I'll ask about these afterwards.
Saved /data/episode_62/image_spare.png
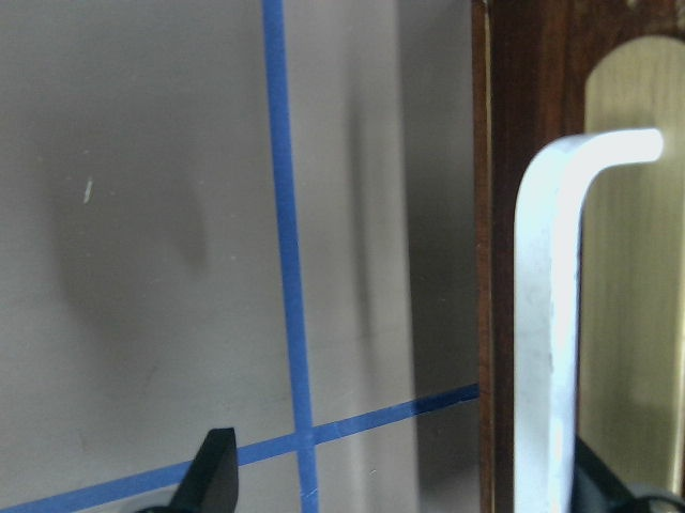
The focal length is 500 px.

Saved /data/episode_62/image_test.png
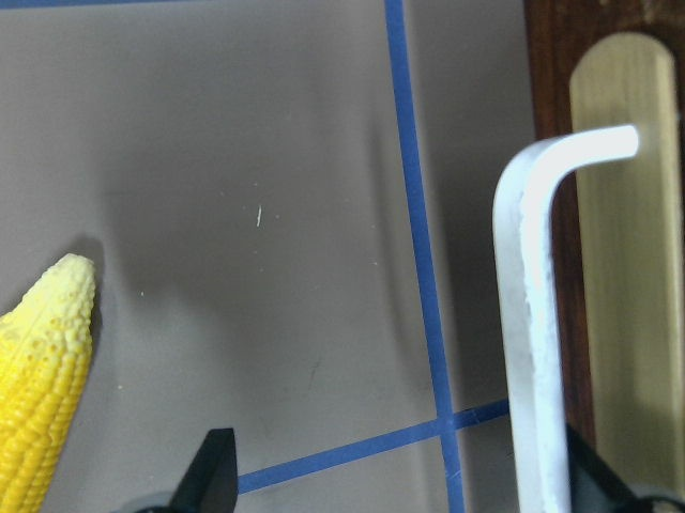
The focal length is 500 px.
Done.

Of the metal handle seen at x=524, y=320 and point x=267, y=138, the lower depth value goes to the metal handle seen at x=524, y=320.
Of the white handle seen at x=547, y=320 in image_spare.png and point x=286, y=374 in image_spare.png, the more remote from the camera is point x=286, y=374 in image_spare.png.
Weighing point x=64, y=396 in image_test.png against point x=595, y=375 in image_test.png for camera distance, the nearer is point x=595, y=375 in image_test.png.
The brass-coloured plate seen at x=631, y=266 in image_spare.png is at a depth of 139 millimetres.
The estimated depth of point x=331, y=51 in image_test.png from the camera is 244 millimetres.
